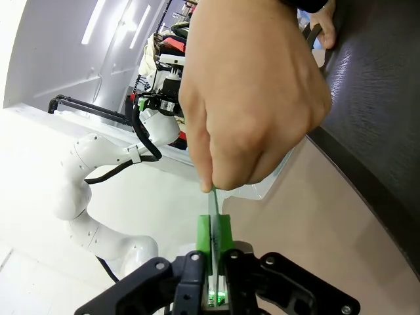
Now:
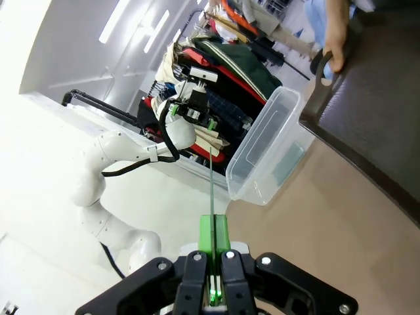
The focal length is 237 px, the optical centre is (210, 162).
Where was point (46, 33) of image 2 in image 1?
[23, 42]
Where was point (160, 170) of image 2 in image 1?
[154, 167]
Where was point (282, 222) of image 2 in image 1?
[281, 218]
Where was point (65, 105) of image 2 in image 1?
[51, 112]
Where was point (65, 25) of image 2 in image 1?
[42, 32]
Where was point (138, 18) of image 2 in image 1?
[118, 15]
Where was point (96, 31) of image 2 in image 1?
[77, 33]
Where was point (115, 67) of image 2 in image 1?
[101, 67]
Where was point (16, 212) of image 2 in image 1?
[18, 227]
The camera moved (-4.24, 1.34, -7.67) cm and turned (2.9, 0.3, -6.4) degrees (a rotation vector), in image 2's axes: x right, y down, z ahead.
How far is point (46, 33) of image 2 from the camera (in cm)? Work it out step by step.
In image 1: (23, 42)
Lens distortion: too large to triangulate
Estimated depth ≈ 145.2 cm
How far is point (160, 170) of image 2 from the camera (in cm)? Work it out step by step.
In image 1: (154, 167)
Lens distortion: small
Corrected for the turn = (154, 167) rotated by (-2.9, -0.3, 6.4) degrees = (152, 173)
Parallax in x = 152 - 160 = -8 px, too small to triangulate
Estimated depth ≈ 181.1 cm
